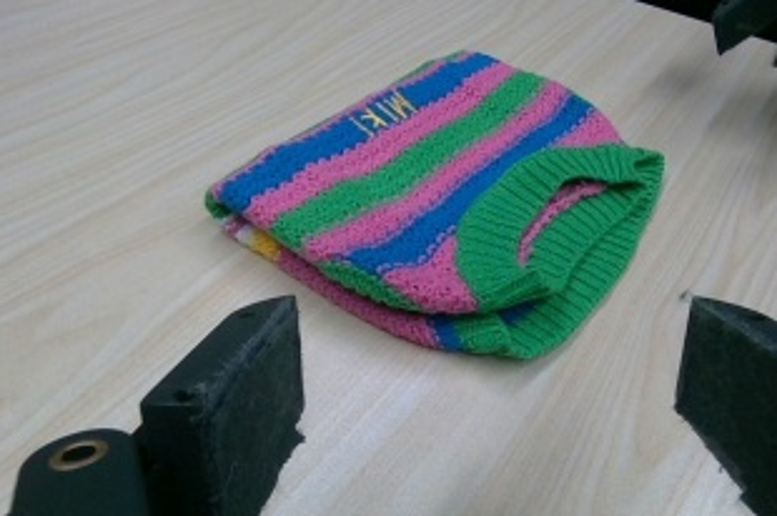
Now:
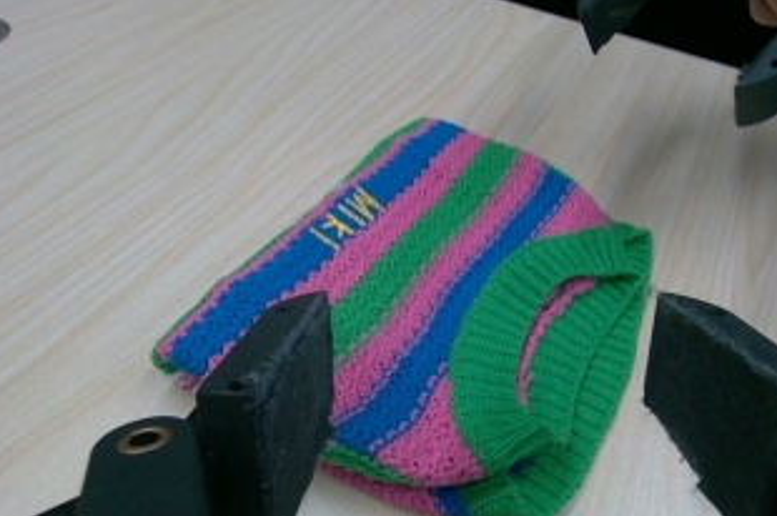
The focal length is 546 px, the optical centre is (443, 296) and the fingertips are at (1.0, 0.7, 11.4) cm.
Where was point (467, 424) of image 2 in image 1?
[466, 269]
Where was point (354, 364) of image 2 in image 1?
[374, 215]
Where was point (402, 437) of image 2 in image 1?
[407, 268]
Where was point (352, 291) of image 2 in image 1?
[380, 169]
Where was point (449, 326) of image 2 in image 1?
[462, 202]
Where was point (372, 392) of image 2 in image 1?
[386, 236]
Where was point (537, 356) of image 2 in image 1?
[540, 237]
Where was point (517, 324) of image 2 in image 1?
[524, 210]
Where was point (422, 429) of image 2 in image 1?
[426, 269]
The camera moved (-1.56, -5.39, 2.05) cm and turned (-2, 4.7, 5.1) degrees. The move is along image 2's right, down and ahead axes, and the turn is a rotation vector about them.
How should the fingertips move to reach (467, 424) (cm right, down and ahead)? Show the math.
Same point in image 1: (466, 269)
Lens distortion: small
With the camera's turn undone = (466, 269) rotated by (2, -4.7, -5.1) degrees = (418, 250)
Disparity in y = 250 - 424 = -174 px
Pixels from centre = 250 - 296 = -46 px
Depth = (focal length × move down - pixels from centre × move ahead) / disparity = (546 × (-5.39) - (-46) × 2.05) / (-174) = (-2942.94 - (-94.3)) / (-174) = -2848.64 / (-174) = 16.4 cm
Right of the camera = (x - centre x) × depth / focal length = (467 - 443) × 16.4 / 546 = 0.7 cm
Down from the camera = (y - centre y) × depth / focal length = (424 - 296) × 16.4 / 546 = 3.8 cm
From the fingertips = (right, down, depth) - fingertips = (0.7, 3.8, 16.4) - (1.0, 0.7, 11.4) = (-0.3, 3.1, 5.0) cm
Between the fingers? no
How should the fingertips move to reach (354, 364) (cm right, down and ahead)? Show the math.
Same point in image 1: (374, 215)
Lens distortion: small
With the camera's turn undone = (374, 215) rotated by (2, -4.7, -5.1) degrees = (319, 203)
Disparity in y = 203 - 364 = -161 px
Pixels from centre = 203 - 296 = -93 px
Depth = (focal length × move down - pixels from centre × move ahead) / disparity = (546 × (-5.39) - (-93) × 2.05) / (-161) = (-2942.94 - (-190.65)) / (-161) = -2752.29 / (-161) = 17.1 cm
Right of the camera = (x - centre x) × depth / focal length = (354 - 443) × 17.1 / 546 = -2.8 cm
Down from the camera = (y - centre y) × depth / focal length = (364 - 296) × 17.1 / 546 = 2.1 cm
From the fingertips = (right, down, depth) - fingertips = (-2.8, 2.1, 17.1) - (1.0, 0.7, 11.4) = (-3.8, 1.4, 5.7) cm
Between the fingers? no
